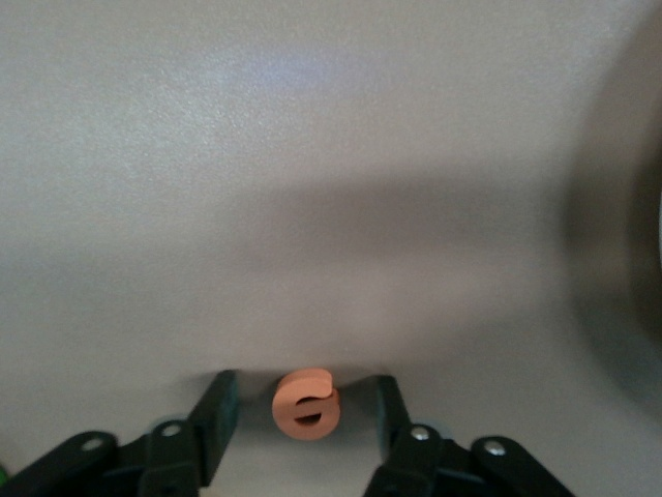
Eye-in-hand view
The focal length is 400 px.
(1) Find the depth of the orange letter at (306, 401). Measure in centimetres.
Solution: 14.9
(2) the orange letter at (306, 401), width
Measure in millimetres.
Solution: 24
